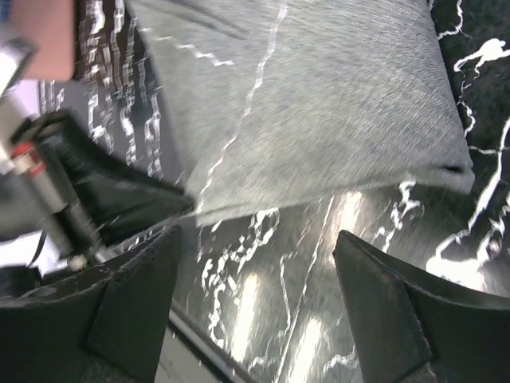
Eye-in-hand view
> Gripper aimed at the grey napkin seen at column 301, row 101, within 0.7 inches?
no
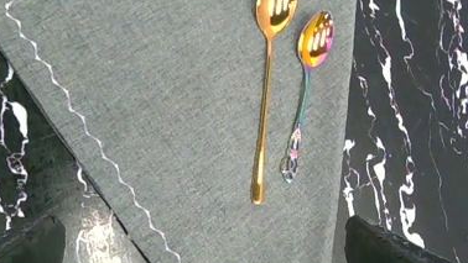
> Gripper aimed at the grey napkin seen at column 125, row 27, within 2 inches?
no
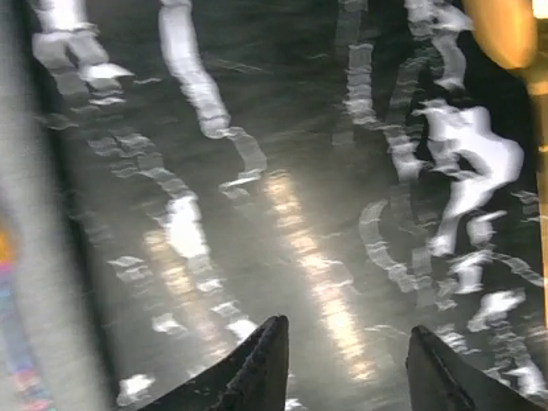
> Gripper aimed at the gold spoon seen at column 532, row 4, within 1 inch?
no
